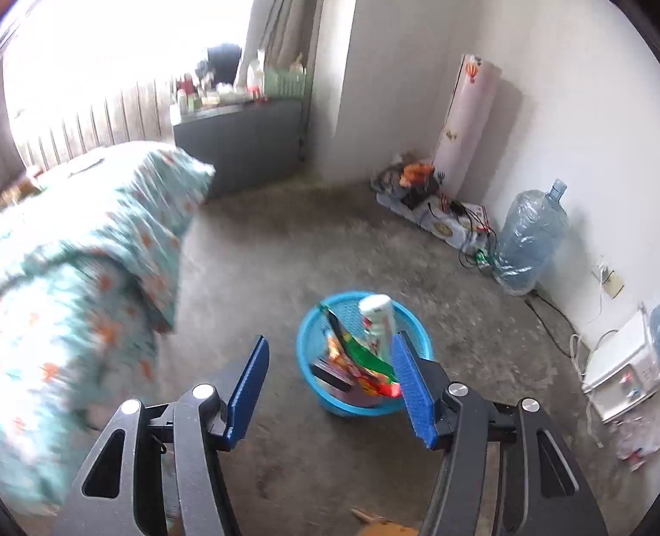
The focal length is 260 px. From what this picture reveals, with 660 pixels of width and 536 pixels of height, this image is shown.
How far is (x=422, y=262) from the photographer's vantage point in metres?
0.95

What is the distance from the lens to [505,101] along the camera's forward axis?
815 millimetres

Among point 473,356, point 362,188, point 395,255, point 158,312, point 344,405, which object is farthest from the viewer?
point 362,188

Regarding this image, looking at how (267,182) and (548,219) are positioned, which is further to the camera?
(267,182)

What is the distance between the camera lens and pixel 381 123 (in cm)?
112.6

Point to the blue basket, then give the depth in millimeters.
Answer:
(314, 335), 492 millimeters

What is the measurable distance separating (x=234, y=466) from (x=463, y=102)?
1430 millimetres

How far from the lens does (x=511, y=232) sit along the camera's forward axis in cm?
85.6

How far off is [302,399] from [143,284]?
46.1 centimetres

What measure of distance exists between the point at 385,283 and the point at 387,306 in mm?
384

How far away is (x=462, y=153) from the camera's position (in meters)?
0.98

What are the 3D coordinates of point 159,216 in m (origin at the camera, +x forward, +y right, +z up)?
(0.368, -0.283, 0.087)

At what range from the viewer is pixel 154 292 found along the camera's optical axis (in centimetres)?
28.6

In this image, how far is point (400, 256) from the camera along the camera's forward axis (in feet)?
3.15

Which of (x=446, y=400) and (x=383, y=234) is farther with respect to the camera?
(x=383, y=234)

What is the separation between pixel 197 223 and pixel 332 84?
825mm

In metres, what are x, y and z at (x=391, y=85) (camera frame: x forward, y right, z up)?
(0.988, 0.284, 0.847)

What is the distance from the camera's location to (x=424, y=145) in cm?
132.3
